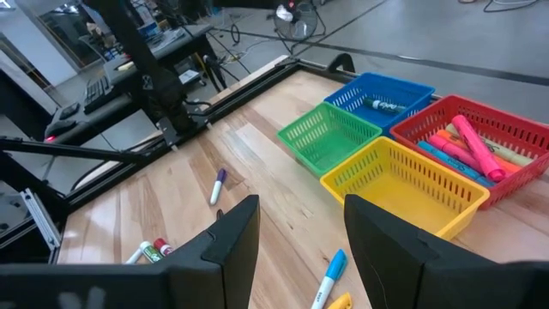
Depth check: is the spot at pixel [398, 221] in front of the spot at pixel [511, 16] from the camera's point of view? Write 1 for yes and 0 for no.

1

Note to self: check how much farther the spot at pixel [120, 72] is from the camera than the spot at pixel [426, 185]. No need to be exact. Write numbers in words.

Seventy-two centimetres.

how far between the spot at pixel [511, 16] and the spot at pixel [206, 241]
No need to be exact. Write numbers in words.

Three hundred five centimetres.

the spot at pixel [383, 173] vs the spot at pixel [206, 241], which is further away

The spot at pixel [383, 173].

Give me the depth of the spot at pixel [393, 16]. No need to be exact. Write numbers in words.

Three hundred eight centimetres.

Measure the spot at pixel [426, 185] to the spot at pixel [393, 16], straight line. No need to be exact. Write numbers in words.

Three hundred thirty-six centimetres.

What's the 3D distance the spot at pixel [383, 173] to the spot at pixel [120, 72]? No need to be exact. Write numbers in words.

One hundred six centimetres.

